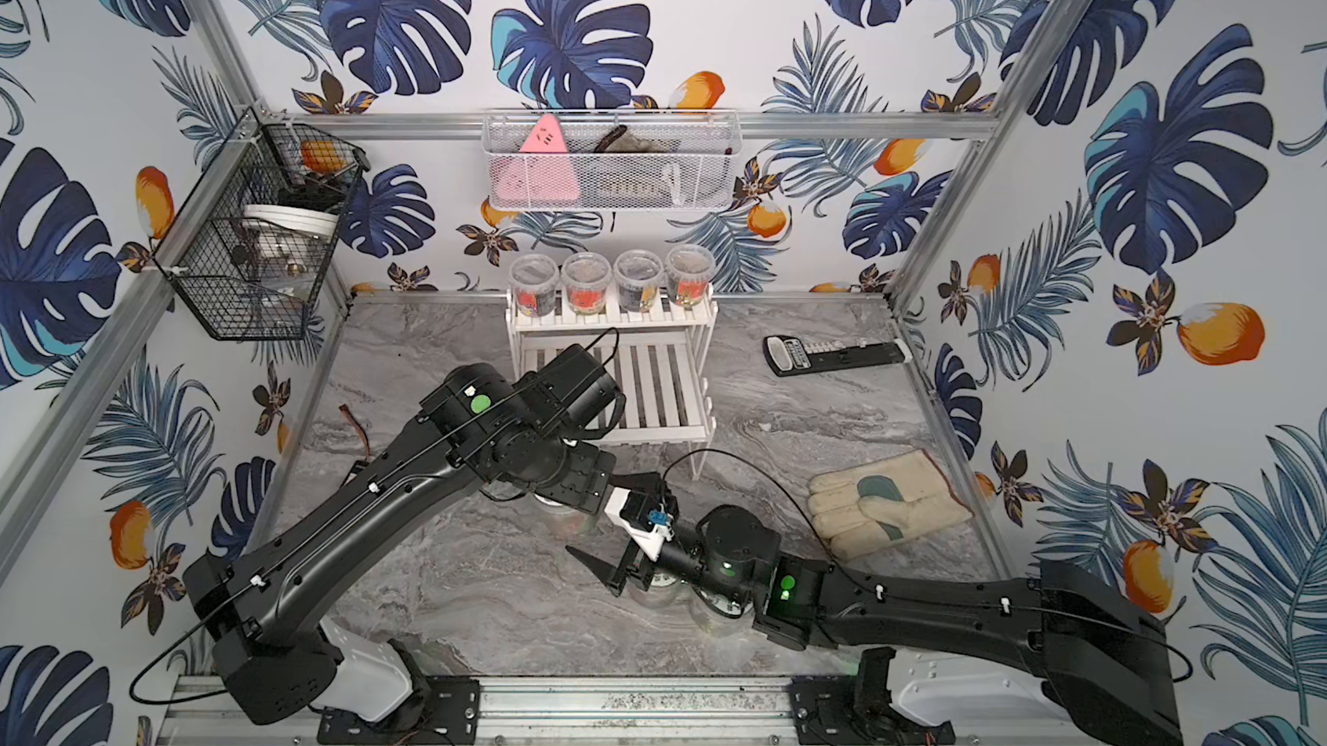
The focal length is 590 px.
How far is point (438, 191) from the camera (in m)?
1.09
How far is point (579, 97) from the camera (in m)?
0.94
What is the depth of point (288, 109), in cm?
95.2
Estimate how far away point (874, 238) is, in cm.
117.3
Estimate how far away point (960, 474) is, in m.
1.02
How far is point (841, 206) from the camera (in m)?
1.10
